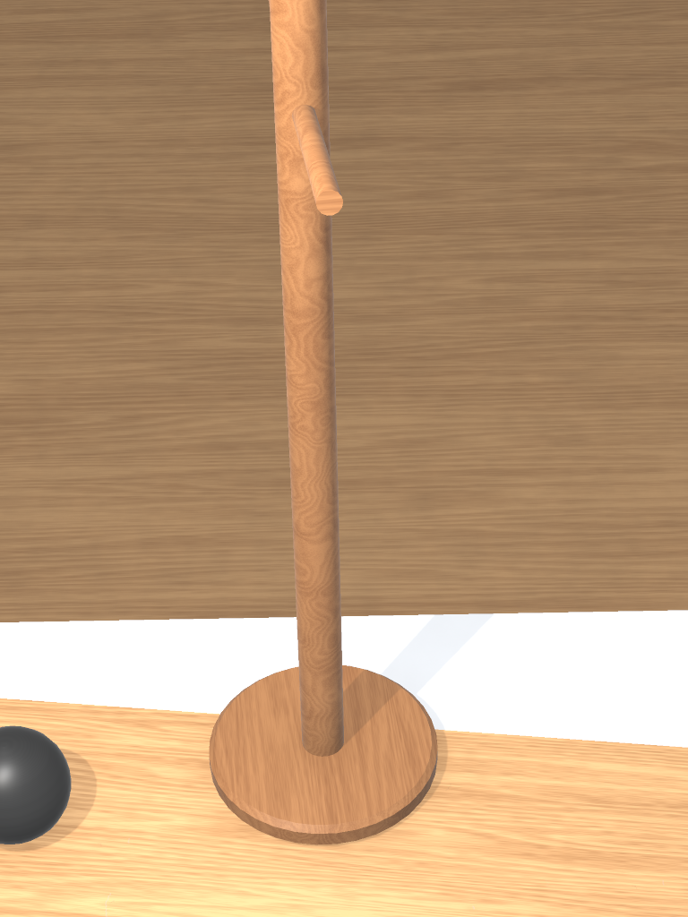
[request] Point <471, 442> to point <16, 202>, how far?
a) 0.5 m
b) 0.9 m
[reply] b
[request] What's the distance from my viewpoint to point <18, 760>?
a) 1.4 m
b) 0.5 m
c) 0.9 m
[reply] c
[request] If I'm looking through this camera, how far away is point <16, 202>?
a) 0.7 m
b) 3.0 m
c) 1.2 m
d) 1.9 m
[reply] b
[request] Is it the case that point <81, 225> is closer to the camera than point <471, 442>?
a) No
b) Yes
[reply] a
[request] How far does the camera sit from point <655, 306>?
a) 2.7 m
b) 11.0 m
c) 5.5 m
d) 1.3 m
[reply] a
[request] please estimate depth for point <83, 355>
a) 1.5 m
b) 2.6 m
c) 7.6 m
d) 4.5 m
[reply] b
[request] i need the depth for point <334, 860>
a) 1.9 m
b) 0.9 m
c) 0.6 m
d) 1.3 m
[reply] b
